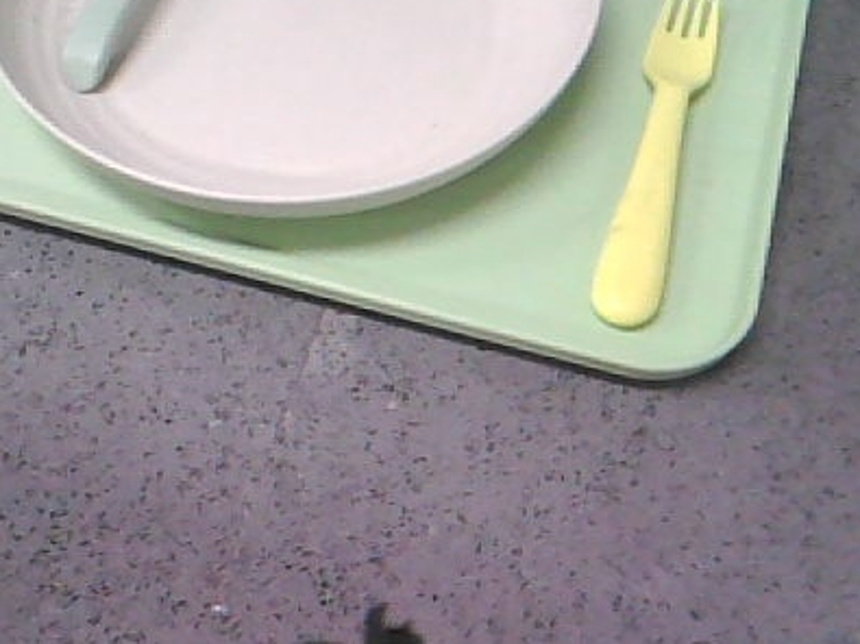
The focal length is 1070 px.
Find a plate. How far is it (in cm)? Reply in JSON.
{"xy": [310, 72], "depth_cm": 39.8}
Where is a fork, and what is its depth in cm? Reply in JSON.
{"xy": [630, 279], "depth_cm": 34.4}
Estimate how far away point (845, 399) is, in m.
0.334
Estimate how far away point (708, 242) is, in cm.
36.0
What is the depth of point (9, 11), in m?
0.389
